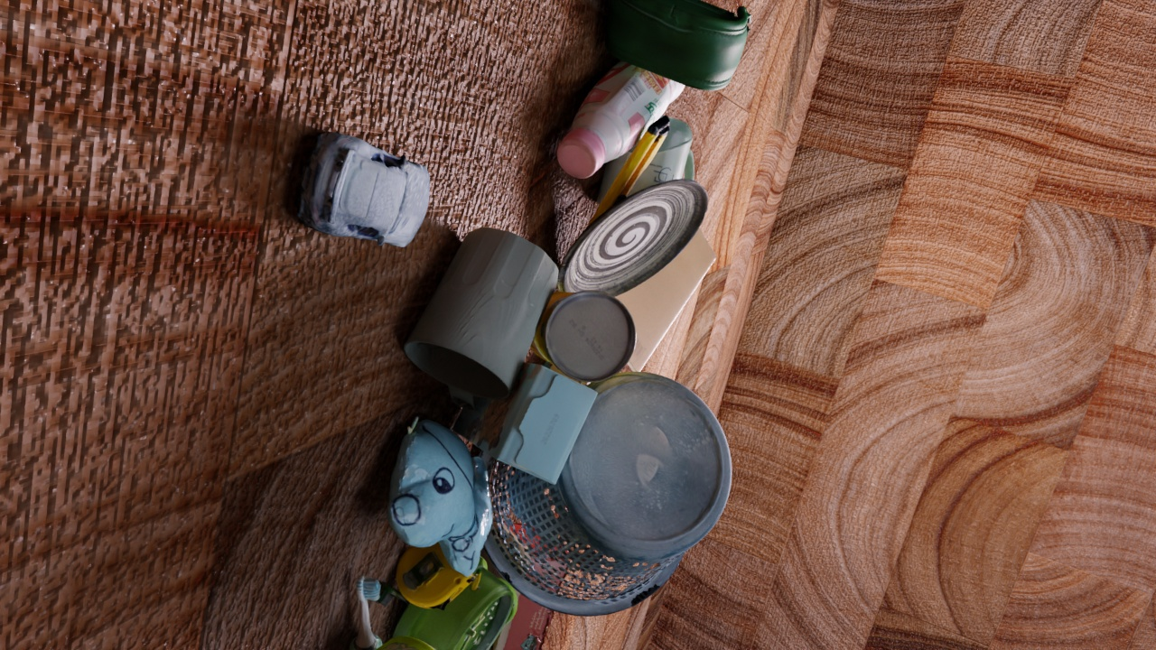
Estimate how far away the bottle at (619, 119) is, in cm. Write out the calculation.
Edge pixels: (656, 74), (562, 169)
Real size ≈ 12.7 cm
Size in the image = sqrt((656 - 562)^2 + (169 - 74)^2) = 134 px
Focal length ≈ 830 px
Distance = focal length * real size / size in the image = 830 * 12.7 / 134 = 78.7 cm
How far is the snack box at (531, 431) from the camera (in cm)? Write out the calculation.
Edge pixels: (562, 374), (517, 469)
Real size ≈ 8.4 cm
Size in the image = sqrt((562 - 517)^2 + (469 - 374)^2) = 105 px
Distance = focal length * real size / size in the image = 830 * 8.4 / 105 = 66.4 cm
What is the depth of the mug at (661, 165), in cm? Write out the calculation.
Edge pixels: (598, 200), (688, 124)
Real size ≈ 12.9 cm
Size in the image = sqrt((688 - 598)^2 + (200 - 124)^2) = 118 px
Distance = focal length * real size / size in the image = 830 * 12.9 / 118 = 90.7 cm
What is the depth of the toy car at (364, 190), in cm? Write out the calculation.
Edge pixels: (304, 174), (427, 210)
Real size ≈ 7.4 cm
Size in the image = sqrt((427 - 304)^2 + (210 - 174)^2) = 128 px
Distance = focal length * real size / size in the image = 830 * 7.4 / 128 = 48.0 cm
